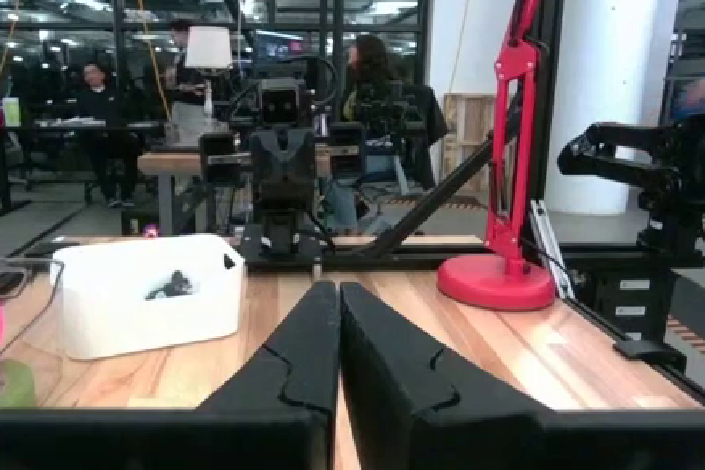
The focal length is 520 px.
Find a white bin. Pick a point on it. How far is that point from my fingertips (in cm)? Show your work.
Where the fingertips would meet: at (339, 304), depth ≈ 11.0 cm
White bin: at (118, 322), depth ≈ 51.3 cm
Ahead = object depth − fingertip depth = 51.3 − 11.0 = 40.3 cm
Right of the fingertips ≈ -18.1 cm
Down from the fingertips ≈ 8.9 cm
Straight-line distance = √(ahead² + right² + down²) = √(40.3² + (-18.1)² + 8.9²) = 45.1 cm
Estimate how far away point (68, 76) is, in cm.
446.0
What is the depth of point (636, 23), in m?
3.971
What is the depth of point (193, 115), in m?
2.804
